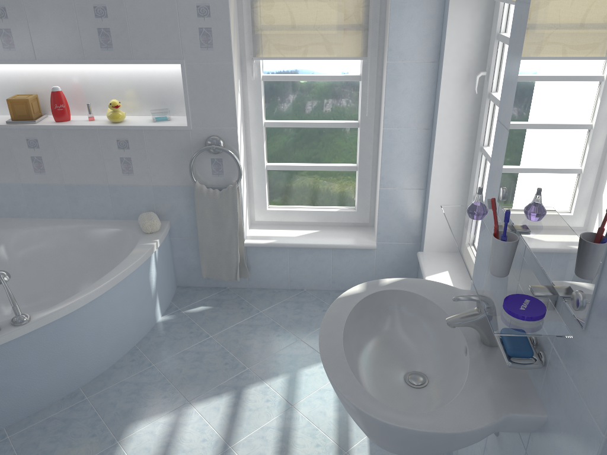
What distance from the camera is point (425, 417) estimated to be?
119 centimetres

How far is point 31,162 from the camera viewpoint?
293cm

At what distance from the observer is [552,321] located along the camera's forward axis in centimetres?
106

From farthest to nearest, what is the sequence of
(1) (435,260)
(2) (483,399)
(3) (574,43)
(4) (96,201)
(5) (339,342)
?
(4) (96,201) → (1) (435,260) → (5) (339,342) → (2) (483,399) → (3) (574,43)

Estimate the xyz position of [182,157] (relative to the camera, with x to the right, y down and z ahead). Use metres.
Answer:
(-0.66, -0.38, 2.86)

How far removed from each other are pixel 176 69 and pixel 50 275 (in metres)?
1.37

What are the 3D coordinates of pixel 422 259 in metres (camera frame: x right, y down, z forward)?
(0.64, 0.17, 2.84)

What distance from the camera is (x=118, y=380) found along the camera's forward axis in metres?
2.50

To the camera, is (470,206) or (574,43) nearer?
(574,43)

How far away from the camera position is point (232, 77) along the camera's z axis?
2650 mm

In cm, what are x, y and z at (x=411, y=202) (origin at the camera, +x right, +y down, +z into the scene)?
(59, -14, 289)

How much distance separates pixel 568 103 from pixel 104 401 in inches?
86.8

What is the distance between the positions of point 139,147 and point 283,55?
3.01ft

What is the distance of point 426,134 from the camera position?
2.72 metres

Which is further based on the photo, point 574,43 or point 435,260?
point 435,260

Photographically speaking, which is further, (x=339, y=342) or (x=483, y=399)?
(x=339, y=342)

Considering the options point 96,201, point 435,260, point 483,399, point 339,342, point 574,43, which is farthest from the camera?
point 96,201

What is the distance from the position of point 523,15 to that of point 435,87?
123 centimetres

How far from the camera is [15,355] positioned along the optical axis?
2.18 metres

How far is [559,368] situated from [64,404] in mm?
2108

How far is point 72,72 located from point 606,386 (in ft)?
9.48

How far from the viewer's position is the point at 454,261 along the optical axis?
2.81 m

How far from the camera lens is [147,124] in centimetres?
281
